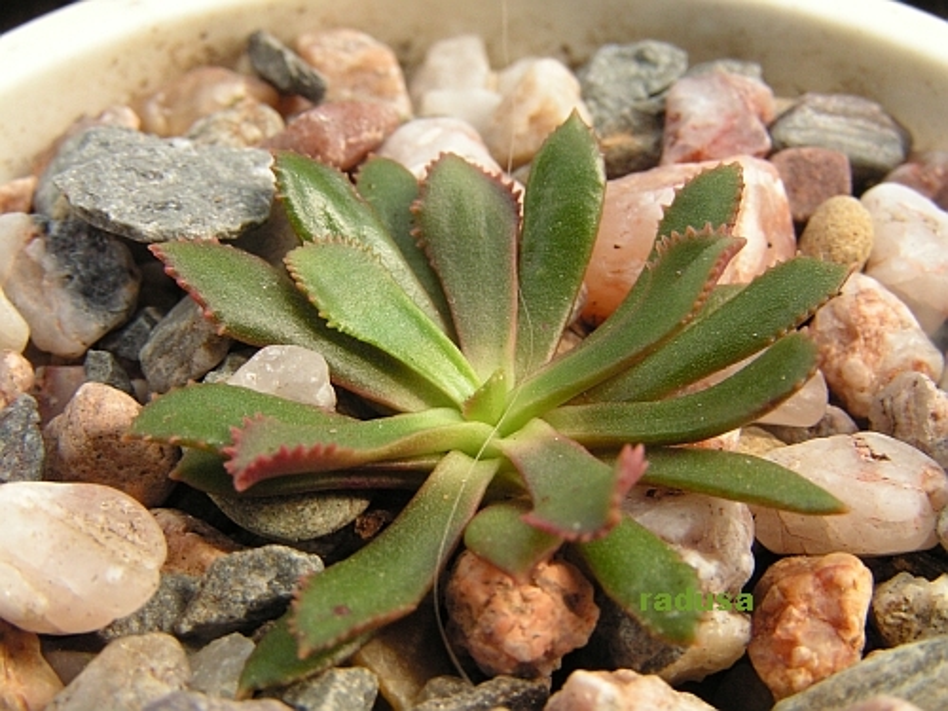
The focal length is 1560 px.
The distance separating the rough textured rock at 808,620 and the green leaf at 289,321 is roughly 4.2 centimetres.
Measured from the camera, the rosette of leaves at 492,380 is 11.0 centimetres away.
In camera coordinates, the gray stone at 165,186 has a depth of 12.1 centimetres.
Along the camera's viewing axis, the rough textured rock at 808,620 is 10.4 centimetres out.
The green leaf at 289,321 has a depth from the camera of 11.3 centimetres.
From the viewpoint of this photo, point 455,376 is 11.4 centimetres away.
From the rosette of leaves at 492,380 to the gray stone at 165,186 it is 3.1 centimetres.
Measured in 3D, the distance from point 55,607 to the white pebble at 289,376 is 2.2 centimetres.
